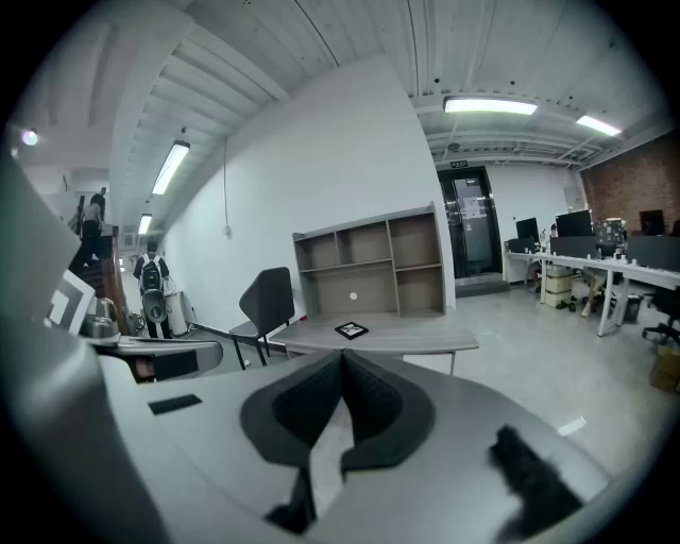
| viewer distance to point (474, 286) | 2800mm |
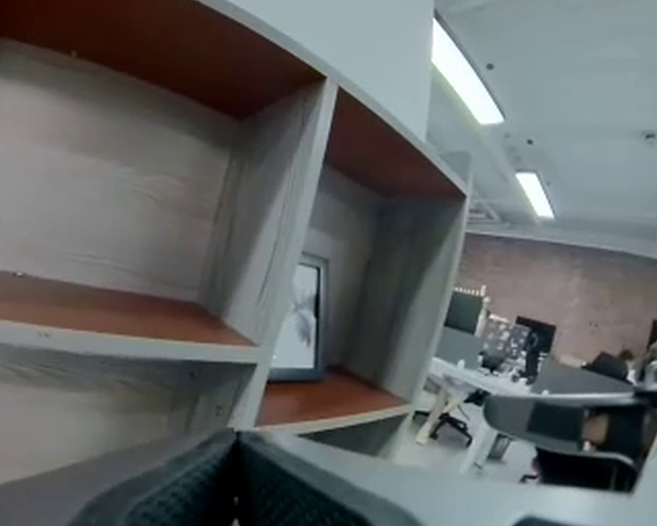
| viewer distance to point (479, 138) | 3155mm |
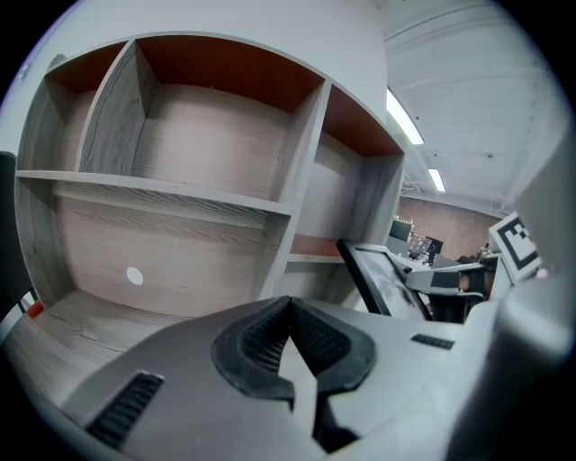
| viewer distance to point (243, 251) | 300mm |
